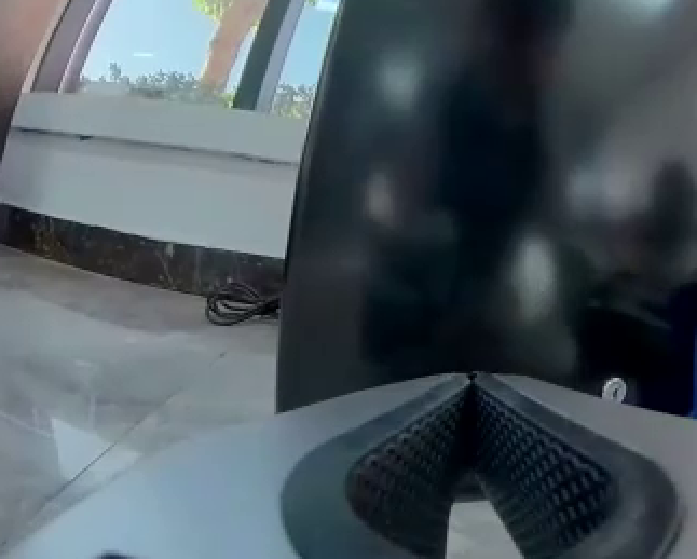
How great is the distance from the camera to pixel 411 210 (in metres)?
0.172

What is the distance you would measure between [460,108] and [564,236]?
0.333ft

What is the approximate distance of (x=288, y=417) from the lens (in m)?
0.091

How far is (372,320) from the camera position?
18.3 centimetres

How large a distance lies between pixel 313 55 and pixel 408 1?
0.947 meters

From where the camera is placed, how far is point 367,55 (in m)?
0.161

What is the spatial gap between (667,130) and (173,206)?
0.821m

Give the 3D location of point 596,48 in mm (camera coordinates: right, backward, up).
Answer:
(160, -142, 159)

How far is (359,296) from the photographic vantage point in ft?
0.597

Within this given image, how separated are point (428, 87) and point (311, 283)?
0.127 metres

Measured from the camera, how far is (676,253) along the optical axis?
162mm

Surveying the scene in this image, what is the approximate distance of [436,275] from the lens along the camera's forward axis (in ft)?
0.578

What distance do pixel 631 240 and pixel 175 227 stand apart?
0.776 metres

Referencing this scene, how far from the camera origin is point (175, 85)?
1016 millimetres

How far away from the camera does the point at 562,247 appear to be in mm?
168

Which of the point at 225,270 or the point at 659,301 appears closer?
the point at 659,301

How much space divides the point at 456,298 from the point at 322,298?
0.240ft

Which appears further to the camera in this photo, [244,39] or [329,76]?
[244,39]

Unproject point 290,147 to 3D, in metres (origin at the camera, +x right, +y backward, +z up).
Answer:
(-0.128, -0.652, 0.259)

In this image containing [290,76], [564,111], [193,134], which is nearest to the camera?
[564,111]

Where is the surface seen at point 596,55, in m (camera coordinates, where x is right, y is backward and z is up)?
(0.160, -0.143, 0.154)

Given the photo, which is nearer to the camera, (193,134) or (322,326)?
(322,326)

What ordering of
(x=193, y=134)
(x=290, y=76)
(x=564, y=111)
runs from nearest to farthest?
1. (x=564, y=111)
2. (x=193, y=134)
3. (x=290, y=76)
